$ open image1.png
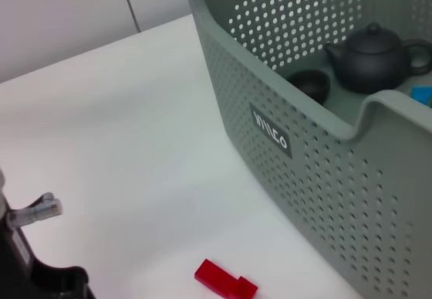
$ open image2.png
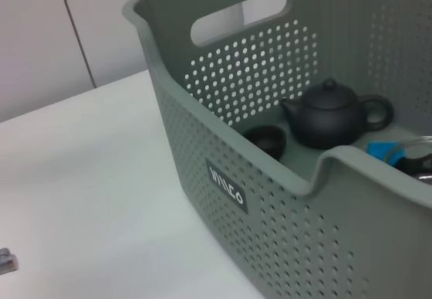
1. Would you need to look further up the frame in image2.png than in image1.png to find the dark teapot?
No.
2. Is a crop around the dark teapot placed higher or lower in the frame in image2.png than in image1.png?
Lower.
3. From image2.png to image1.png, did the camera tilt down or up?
Down.
